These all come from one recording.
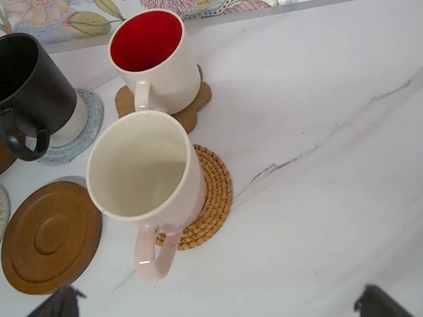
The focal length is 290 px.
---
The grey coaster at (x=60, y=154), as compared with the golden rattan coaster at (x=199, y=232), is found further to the left in the image.
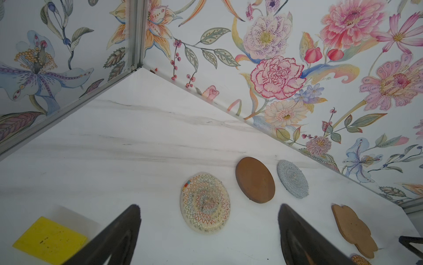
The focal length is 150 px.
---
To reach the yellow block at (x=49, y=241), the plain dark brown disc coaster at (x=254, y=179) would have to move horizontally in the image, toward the left.
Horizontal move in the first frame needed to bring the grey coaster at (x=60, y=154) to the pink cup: right.
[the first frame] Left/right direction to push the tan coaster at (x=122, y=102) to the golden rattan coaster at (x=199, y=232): right.
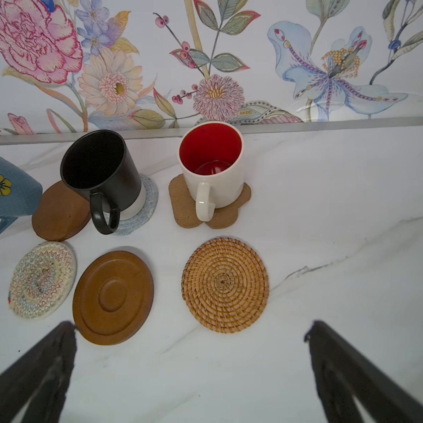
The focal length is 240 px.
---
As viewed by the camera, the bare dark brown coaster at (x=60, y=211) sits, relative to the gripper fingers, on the left.
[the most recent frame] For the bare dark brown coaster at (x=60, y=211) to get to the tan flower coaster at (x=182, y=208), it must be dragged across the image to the right.
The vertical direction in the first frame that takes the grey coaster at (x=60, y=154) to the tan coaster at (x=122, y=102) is up.
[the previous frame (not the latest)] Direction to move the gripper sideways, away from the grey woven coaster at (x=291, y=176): left.
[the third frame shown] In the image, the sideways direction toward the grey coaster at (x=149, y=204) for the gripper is left.
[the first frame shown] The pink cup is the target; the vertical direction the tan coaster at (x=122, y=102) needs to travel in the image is down.
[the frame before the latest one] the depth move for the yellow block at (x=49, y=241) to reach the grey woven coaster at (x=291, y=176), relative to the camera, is farther
